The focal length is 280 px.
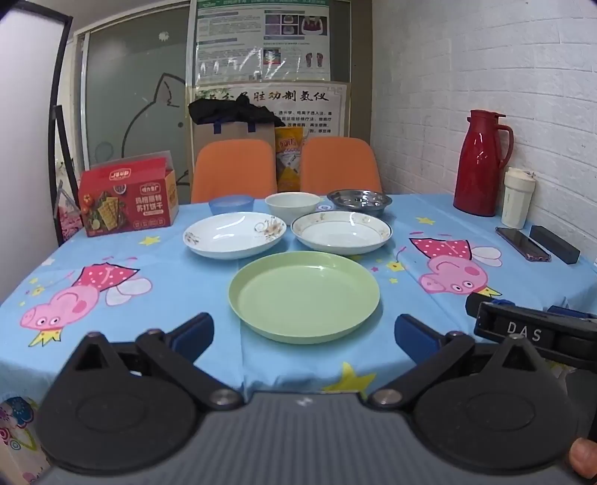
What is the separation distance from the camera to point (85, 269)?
375mm

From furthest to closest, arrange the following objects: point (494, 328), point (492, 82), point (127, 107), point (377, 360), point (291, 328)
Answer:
point (127, 107), point (492, 82), point (291, 328), point (377, 360), point (494, 328)

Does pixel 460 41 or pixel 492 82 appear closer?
pixel 492 82

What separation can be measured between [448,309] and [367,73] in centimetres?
159.1

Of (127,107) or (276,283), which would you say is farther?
(127,107)

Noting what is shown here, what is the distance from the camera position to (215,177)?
1.087 metres

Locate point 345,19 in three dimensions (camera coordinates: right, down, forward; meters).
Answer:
(0.226, -1.373, 1.240)

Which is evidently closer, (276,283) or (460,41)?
(276,283)

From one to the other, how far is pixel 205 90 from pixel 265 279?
143.9 cm

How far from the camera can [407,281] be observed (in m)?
0.373

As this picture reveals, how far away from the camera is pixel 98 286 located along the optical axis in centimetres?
33.2

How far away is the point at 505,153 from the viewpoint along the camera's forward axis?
606mm

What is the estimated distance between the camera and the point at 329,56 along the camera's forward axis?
4.405ft

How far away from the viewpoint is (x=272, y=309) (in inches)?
12.46

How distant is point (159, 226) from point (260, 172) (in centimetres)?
61.3

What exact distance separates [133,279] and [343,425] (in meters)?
0.409

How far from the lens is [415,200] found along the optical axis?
0.750m

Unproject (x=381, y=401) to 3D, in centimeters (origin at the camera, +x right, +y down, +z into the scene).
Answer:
(1.8, 3.7, 5.8)

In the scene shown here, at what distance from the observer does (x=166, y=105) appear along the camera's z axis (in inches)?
52.67

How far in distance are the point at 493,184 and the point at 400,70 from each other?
84.2 cm

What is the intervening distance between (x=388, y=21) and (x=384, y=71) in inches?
12.35

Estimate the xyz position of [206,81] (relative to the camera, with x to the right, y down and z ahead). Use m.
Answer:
(-0.581, -0.950, 1.303)

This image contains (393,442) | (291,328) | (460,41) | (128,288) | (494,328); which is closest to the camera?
(393,442)
